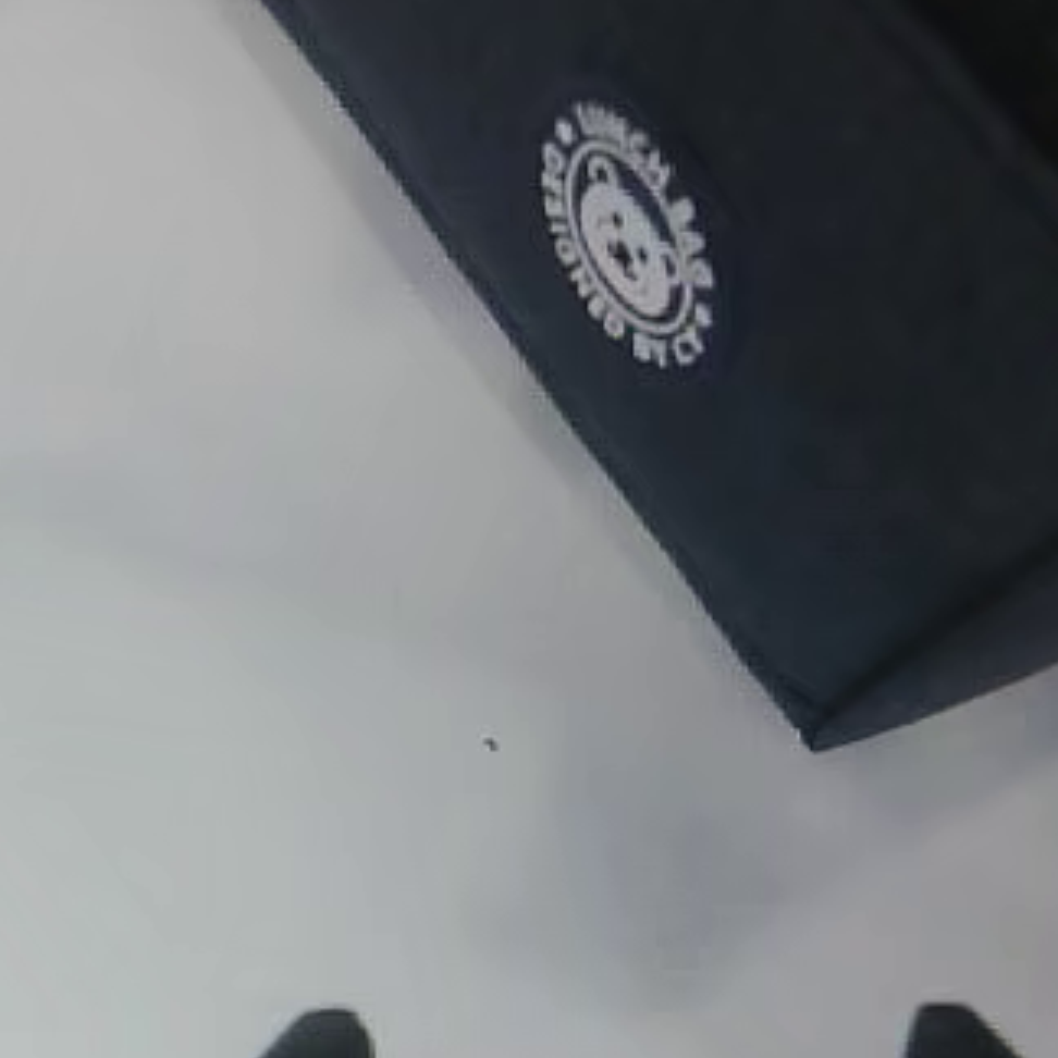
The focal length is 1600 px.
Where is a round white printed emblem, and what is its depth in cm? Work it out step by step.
Pixel: (631, 236)
Edge pixels: (562, 118), (698, 356)
Span in the image = sqrt((698 - 562)^2 + (356 - 118)^2) = 274 px
Actual span: about 3.2 cm
Distance = focal length * actual span / span in the image = 1600 * 3.2 / 274 = 18.7 cm
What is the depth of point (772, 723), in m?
0.251
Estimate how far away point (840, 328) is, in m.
0.172
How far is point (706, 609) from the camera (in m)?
0.248
